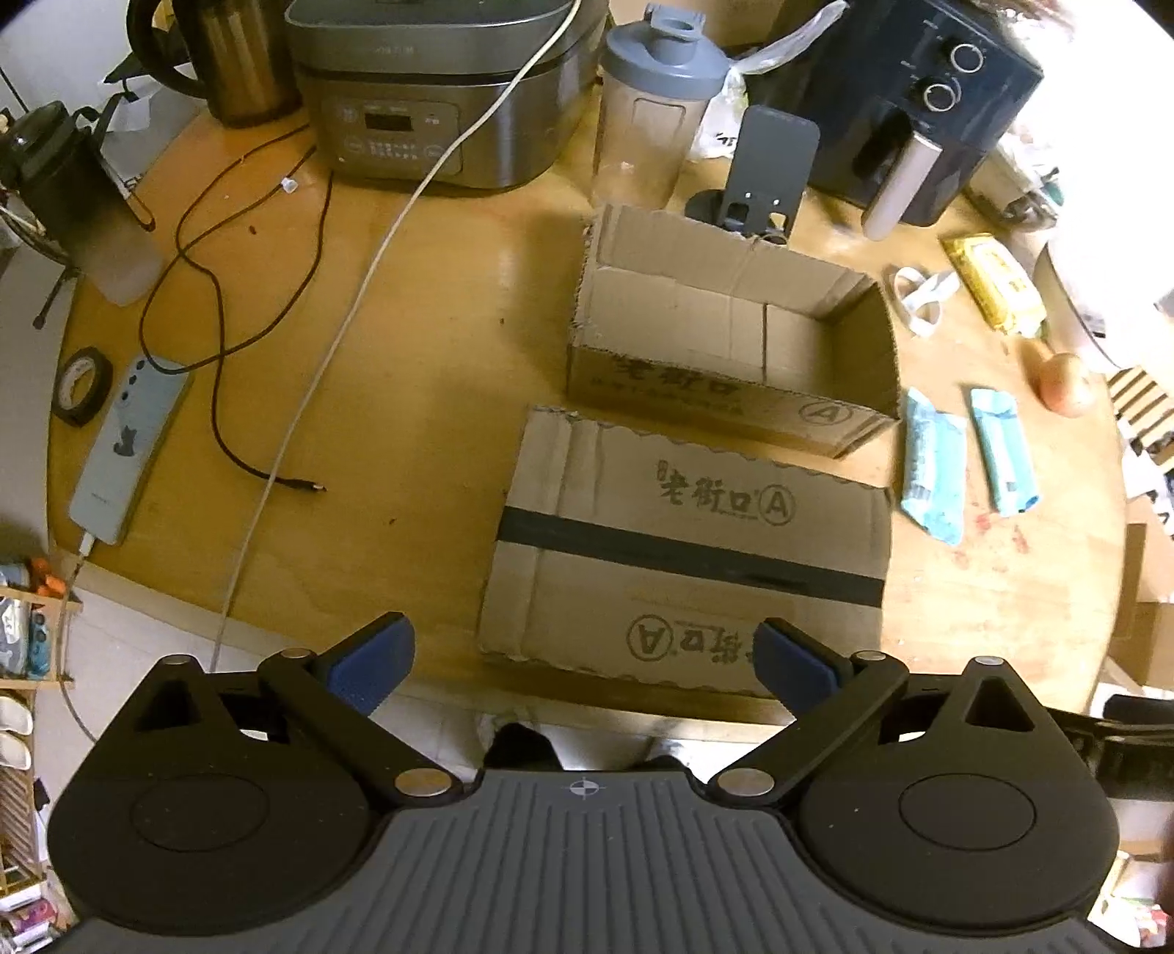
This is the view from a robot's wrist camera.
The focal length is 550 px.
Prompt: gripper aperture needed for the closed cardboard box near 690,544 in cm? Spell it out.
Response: twelve centimetres

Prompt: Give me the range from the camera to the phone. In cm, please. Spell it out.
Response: thirty-one centimetres

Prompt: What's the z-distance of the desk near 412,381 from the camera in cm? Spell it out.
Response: thirty-six centimetres

